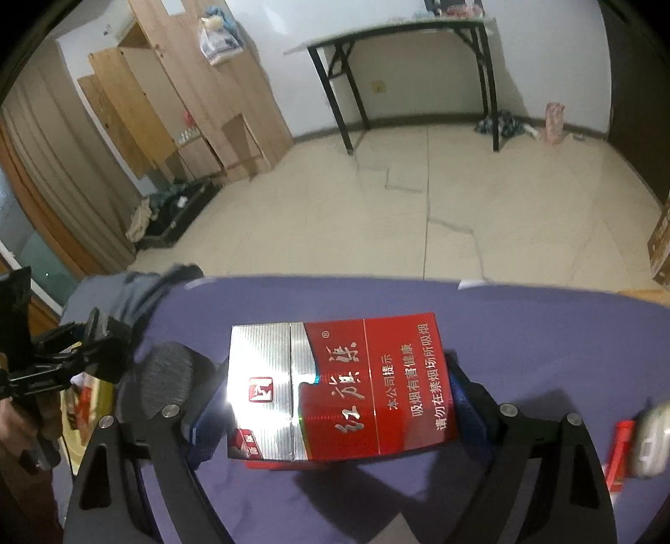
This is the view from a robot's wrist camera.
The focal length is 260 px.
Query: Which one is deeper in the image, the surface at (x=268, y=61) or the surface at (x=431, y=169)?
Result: surface at (x=268, y=61)
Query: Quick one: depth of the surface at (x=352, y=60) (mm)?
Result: 1315
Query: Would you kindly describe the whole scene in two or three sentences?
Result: In the foreground, the two black jaws of a gripper hold a red and silver box over a purple-covered surface, with part of a hand and another black device at the left edge. Beyond it is a pale tiled floor with visible dark lines, and a table with black legs stands against a white wall. On the left there are beige curtains, wooden furniture with a plastic bag hanging from it, and a dark open container on the floor.
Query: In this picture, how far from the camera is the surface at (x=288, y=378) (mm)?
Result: 87
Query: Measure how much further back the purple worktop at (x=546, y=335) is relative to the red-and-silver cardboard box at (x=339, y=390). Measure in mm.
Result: 45
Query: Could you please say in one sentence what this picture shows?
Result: A black gripper holds a red and silver box with Chinese writing above a purple surface, in a room with a pale tiled floor.
